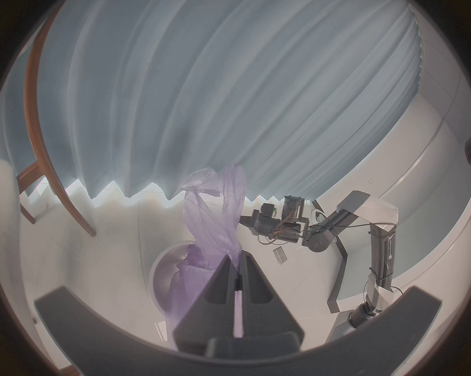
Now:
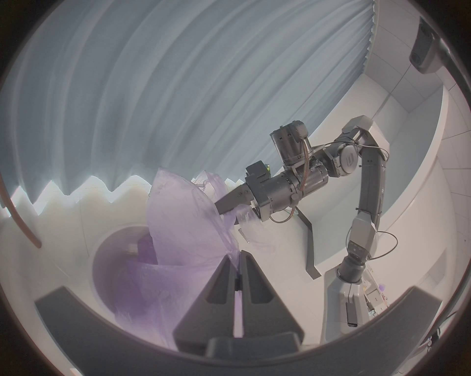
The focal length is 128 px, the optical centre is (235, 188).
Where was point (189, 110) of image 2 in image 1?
[247, 140]
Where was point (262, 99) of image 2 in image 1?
[318, 128]
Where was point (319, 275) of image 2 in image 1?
[338, 311]
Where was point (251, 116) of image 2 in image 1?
[304, 144]
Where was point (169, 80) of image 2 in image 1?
[230, 110]
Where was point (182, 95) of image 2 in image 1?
[242, 126]
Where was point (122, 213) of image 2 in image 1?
[175, 219]
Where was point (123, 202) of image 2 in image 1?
[177, 209]
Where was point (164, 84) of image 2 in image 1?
[226, 114]
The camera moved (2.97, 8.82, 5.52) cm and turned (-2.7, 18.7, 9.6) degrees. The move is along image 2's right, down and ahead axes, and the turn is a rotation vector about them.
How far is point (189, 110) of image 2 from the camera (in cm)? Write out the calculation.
Match in image 1: (247, 140)
Lens distortion: too large to triangulate
Estimated depth: about 43.8 cm
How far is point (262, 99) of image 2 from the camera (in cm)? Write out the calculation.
Match in image 1: (318, 128)
Lens distortion: too large to triangulate
Estimated depth: about 62.0 cm
